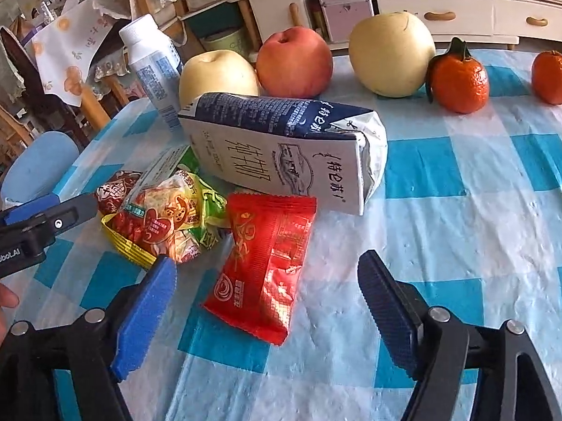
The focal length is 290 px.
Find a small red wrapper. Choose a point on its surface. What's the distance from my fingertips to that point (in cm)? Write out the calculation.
Where the fingertips would meet: at (268, 260), depth ≈ 12.9 cm
Small red wrapper: at (253, 295), depth ≈ 13.7 cm
Forward = object depth - fingertip depth = 13.7 - 12.9 = 0.8 cm
Right of the fingertips ≈ -0.7 cm
Down from the fingertips ≈ 2.1 cm
Total distance = √(forward² + right² + down²) = √(0.8² + (-0.7)² + 2.1²) = 2.4 cm
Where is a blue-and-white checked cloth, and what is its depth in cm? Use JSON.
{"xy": [509, 210], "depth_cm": 12.9}
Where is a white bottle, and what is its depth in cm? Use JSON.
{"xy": [153, 57], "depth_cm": 25.8}
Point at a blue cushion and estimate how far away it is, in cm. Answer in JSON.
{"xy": [47, 159], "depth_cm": 57.1}
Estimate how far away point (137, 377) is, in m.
0.134
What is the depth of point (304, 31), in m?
0.242
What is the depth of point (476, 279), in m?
0.115
